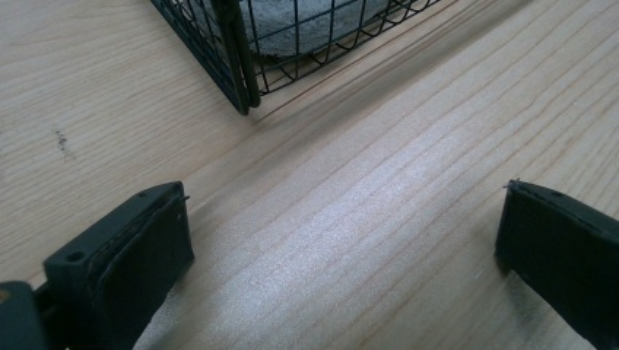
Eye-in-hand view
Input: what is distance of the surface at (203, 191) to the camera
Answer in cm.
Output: Looking through the camera, the surface at (203, 191) is about 10.6 centimetres away.
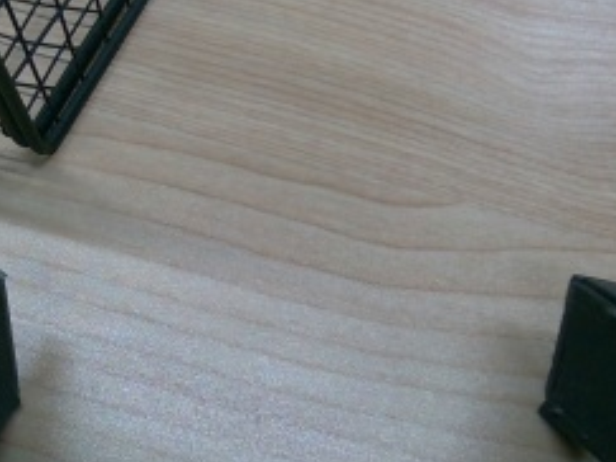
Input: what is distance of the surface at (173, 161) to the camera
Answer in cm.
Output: Looking through the camera, the surface at (173, 161) is about 11.6 centimetres away.
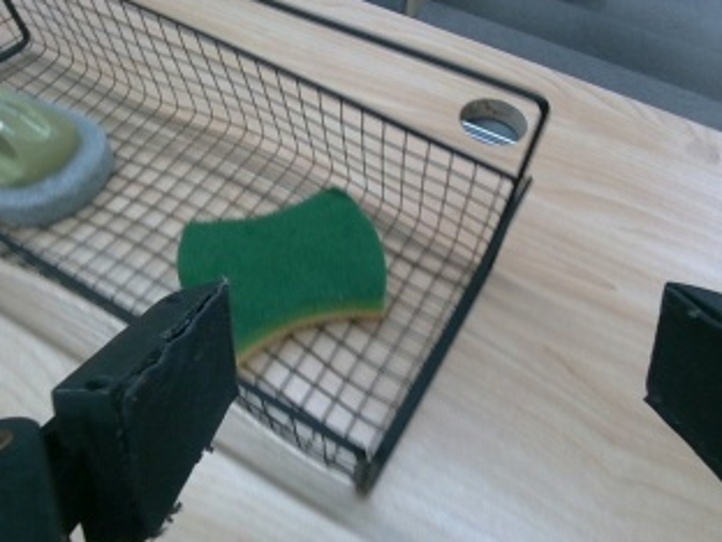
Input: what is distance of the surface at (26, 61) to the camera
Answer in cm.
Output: Looking through the camera, the surface at (26, 61) is about 37.3 centimetres away.
